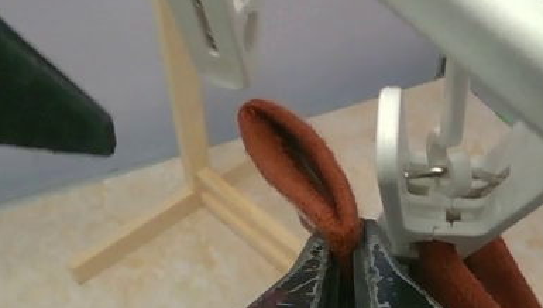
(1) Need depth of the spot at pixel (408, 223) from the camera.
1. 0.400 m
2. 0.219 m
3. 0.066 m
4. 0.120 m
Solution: 4
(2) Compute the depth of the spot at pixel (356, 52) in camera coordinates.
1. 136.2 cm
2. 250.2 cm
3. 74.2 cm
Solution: 3
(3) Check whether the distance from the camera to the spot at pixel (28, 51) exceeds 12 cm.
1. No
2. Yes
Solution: 2
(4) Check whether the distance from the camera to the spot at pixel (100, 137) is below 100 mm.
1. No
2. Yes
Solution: 1
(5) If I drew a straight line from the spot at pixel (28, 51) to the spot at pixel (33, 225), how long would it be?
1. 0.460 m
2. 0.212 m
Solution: 1
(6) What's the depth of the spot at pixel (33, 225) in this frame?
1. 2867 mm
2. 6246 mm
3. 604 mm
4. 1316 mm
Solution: 3
